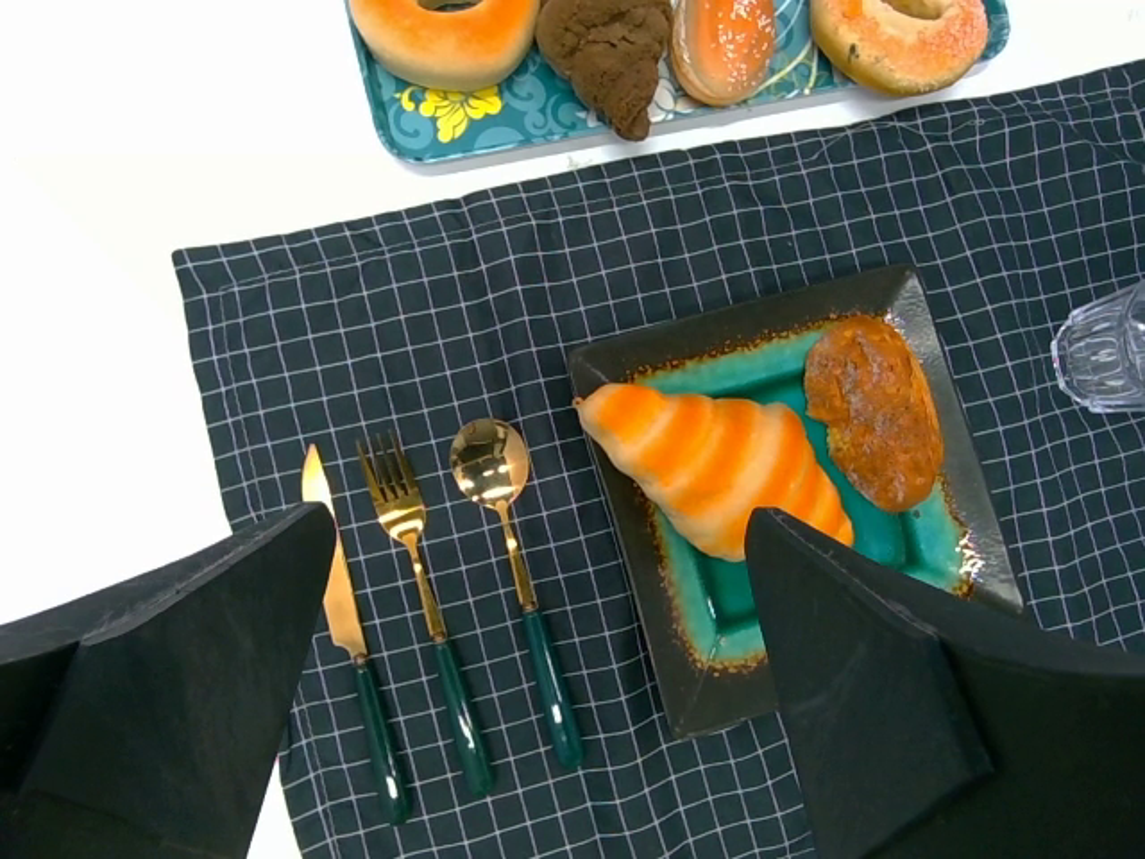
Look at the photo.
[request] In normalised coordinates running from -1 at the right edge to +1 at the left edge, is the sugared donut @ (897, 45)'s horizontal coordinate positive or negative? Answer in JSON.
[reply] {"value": "negative"}
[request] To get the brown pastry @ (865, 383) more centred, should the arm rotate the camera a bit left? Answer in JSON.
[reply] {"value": "no"}
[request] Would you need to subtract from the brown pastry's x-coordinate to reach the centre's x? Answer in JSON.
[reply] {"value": "yes"}
